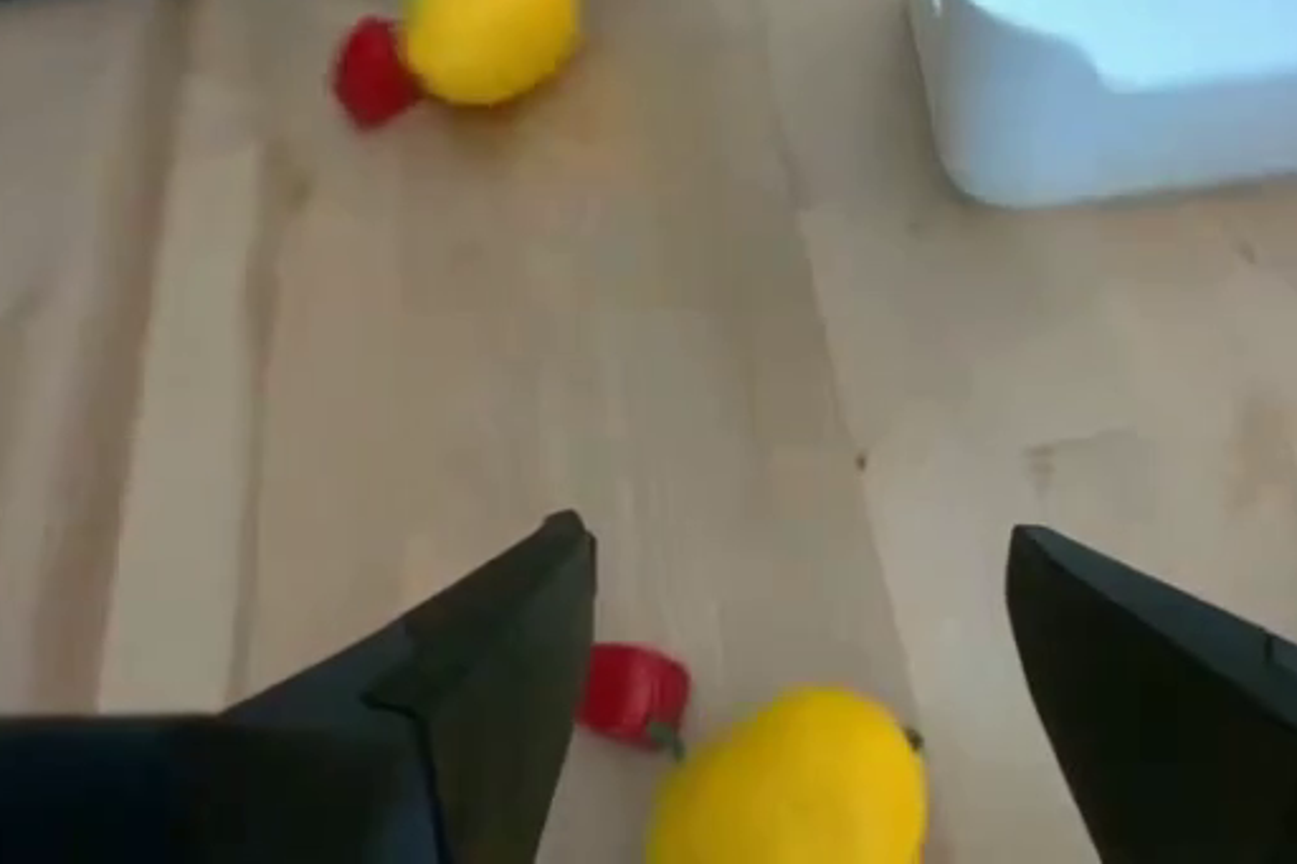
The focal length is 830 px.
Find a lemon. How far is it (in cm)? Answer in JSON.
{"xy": [794, 776], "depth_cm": 16.7}
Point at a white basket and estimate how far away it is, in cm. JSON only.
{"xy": [1138, 140], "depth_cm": 23.3}
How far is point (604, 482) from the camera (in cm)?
24.4
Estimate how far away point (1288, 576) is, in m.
0.209
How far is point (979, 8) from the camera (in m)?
0.201
